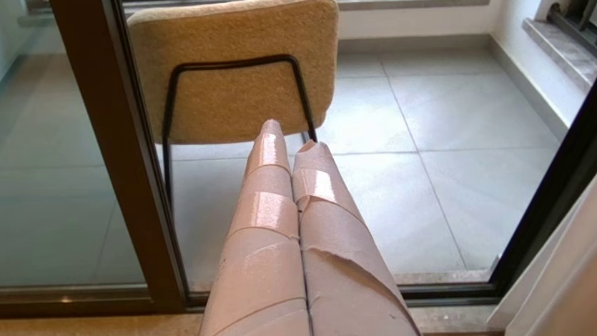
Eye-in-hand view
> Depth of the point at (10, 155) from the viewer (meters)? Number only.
0.92
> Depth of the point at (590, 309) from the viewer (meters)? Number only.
0.84
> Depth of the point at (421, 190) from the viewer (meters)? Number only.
1.80
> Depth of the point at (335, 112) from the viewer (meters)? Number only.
2.16
